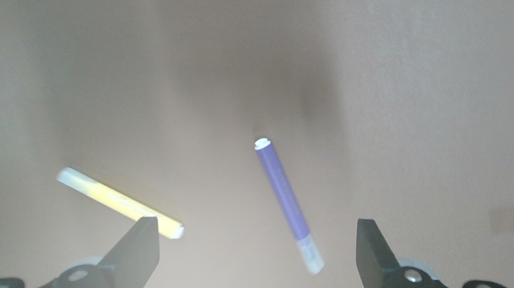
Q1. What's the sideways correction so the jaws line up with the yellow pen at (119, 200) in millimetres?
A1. left 145

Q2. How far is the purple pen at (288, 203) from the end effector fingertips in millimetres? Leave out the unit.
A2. 142

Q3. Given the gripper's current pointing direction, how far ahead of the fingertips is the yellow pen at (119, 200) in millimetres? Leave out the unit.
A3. 154

